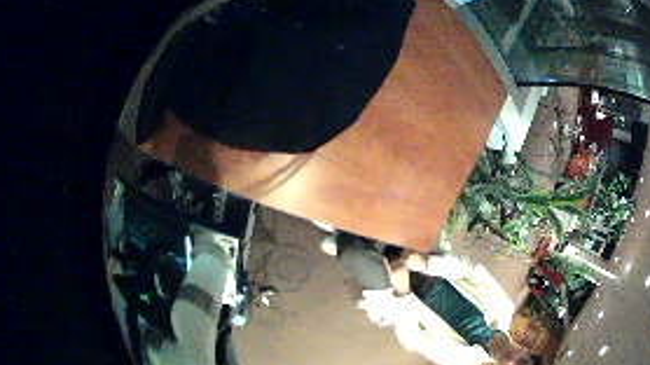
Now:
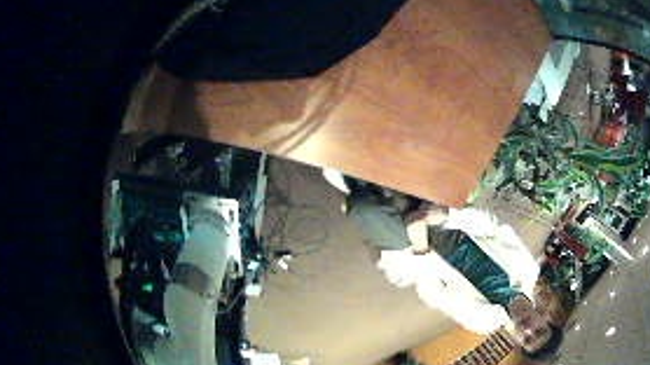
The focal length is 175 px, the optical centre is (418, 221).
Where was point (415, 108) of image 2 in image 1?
[384, 175]
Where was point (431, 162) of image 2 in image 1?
[399, 215]
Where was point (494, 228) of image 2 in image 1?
[469, 269]
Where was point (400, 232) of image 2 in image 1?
[382, 273]
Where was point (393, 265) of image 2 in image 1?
[374, 305]
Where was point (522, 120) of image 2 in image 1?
[484, 168]
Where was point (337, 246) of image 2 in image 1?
[319, 285]
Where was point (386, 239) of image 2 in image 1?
[368, 279]
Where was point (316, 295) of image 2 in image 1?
[297, 334]
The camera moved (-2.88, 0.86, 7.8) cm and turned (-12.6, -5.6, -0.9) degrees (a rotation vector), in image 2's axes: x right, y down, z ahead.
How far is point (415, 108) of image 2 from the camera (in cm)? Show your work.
Match in image 1: (384, 175)
Lens distortion: too large to triangulate
Depth by eye ≈ 25.3 cm
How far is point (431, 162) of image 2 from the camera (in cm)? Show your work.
Match in image 1: (399, 215)
Lens distortion: small
Without the rotation = (399, 215) rotated by (12.6, 5.6, 0.9) degrees = (416, 175)
Shift in x = 416 − 431 = -15 px
Pixels from centre = 416 − 418 = -2 px
Depth = (focal length × move right − pixels from centre × move ahead) ÷ shift = (175 × (-2.88) − (-2) × 7.8) ÷ (-15) = (-504 − (-15.6)) ÷ (-15) = -488.4 ÷ (-15) = 32.6 cm
